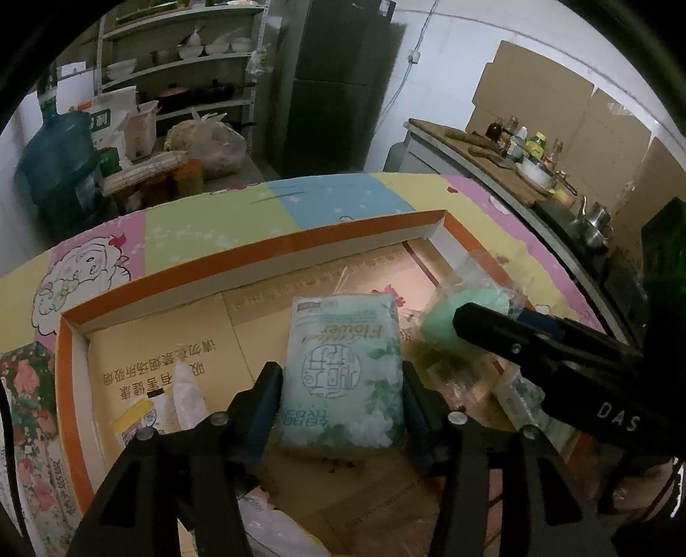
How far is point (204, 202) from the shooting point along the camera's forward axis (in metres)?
0.212

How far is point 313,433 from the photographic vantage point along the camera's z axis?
0.296 feet

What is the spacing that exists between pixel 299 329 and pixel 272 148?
1.927 m

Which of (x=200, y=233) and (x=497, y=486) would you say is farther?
(x=200, y=233)

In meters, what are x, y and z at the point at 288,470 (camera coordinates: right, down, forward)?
(-0.024, 0.080, 0.103)

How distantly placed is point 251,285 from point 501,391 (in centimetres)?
17.3

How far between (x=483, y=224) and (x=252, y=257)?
0.279m

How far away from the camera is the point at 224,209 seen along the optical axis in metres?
0.209

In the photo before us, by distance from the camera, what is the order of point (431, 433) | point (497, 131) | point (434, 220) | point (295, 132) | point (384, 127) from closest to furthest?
point (431, 433) → point (434, 220) → point (497, 131) → point (295, 132) → point (384, 127)

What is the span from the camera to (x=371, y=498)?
0.328 ft

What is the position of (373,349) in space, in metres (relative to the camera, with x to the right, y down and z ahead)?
(0.014, 0.022, 0.111)

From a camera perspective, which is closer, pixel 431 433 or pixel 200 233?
pixel 431 433

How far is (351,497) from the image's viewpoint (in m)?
0.099

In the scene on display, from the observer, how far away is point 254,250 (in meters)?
0.144

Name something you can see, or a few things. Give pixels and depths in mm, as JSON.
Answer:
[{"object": "orange-rimmed box", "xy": [265, 253], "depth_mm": 150}, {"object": "pale green tissue pack", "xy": [343, 364], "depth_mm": 108}]

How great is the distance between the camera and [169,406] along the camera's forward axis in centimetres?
10.3

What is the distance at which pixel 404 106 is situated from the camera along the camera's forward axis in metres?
1.417

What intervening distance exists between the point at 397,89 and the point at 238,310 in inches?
78.07
